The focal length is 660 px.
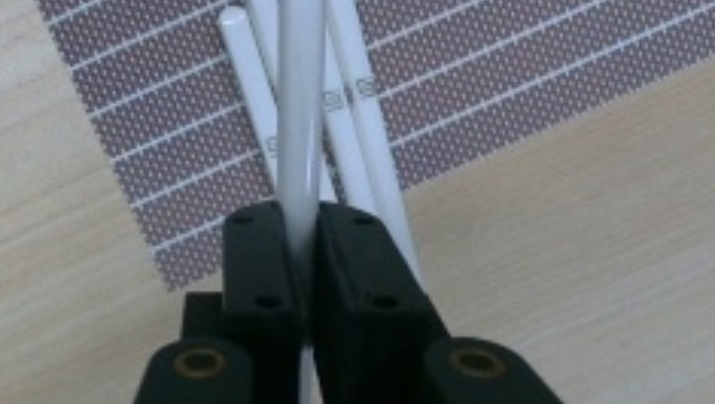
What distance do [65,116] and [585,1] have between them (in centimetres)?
13.8

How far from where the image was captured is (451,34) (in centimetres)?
17.7

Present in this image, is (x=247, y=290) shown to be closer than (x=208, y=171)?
Yes

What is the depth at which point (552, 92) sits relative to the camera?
18.4 cm

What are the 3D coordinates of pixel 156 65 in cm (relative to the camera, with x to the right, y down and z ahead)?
(-5.1, -3.5, 16.3)

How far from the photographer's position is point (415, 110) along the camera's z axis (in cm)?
17.7

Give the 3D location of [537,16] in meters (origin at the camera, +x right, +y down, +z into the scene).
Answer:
(0.045, -0.048, 0.181)

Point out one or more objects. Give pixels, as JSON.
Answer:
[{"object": "white chopstick", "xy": [302, 34]}]

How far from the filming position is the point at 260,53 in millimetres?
163

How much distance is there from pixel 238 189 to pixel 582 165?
0.301 ft

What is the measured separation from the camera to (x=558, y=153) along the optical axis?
186mm

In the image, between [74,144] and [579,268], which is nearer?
[74,144]

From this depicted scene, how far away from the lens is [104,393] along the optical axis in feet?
0.548

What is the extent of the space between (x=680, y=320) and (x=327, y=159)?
108mm

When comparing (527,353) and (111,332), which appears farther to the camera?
(527,353)

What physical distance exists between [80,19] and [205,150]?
0.150 feet

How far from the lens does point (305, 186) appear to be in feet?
0.320

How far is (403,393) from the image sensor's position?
0.080m
